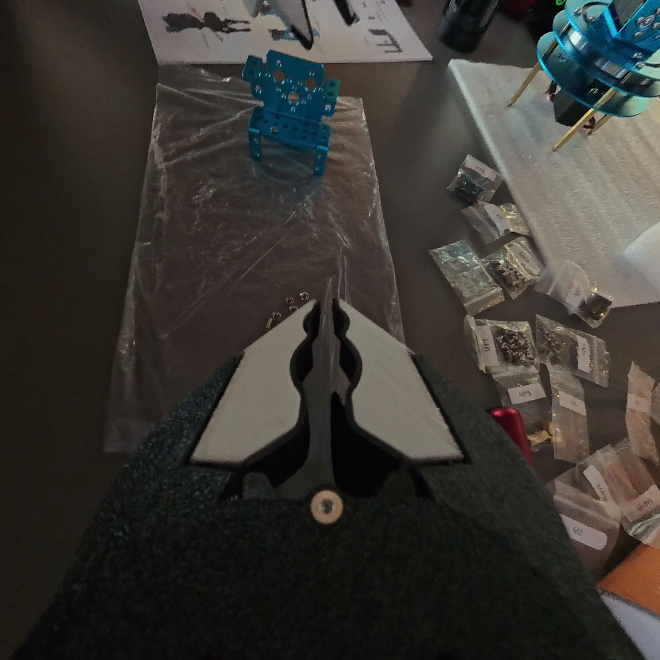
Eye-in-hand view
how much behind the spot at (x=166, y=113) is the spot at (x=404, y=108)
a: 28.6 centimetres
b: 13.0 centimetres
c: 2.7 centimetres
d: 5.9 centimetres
d: 5.9 centimetres
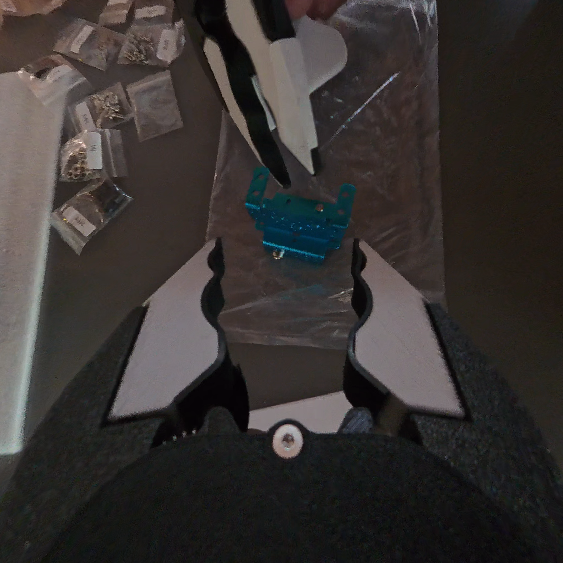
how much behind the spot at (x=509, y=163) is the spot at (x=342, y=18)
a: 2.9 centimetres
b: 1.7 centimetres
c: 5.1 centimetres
a: 2.9 centimetres
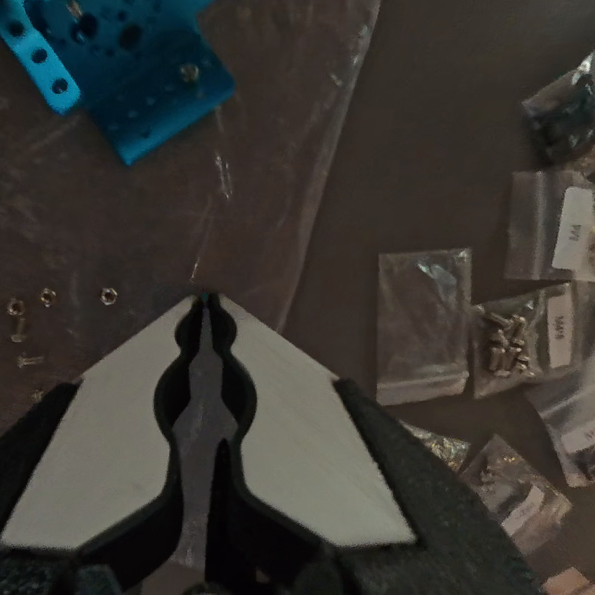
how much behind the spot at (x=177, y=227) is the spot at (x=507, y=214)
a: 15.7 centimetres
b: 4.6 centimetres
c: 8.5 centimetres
b: 4.6 centimetres
